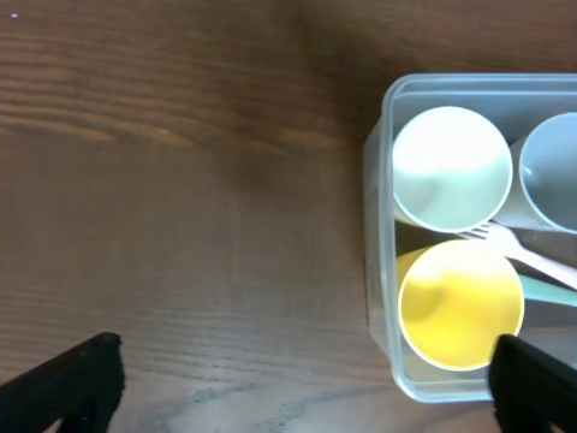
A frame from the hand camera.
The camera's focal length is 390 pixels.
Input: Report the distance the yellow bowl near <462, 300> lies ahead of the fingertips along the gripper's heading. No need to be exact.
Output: 14 centimetres.
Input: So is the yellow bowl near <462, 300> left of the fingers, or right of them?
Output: Right.
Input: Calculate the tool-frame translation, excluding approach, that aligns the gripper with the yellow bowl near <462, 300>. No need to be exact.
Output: Right: 10 centimetres, down: 9 centimetres.
